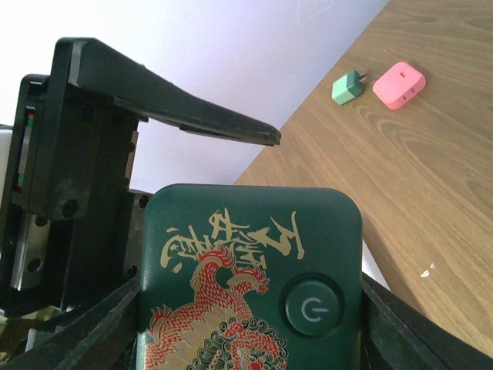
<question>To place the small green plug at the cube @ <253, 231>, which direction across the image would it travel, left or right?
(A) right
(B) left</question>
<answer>B</answer>
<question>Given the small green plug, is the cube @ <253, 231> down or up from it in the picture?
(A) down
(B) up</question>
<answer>A</answer>
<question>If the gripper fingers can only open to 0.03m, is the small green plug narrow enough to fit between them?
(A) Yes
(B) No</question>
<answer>B</answer>
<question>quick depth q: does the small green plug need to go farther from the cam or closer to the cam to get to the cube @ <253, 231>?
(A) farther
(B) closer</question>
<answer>B</answer>
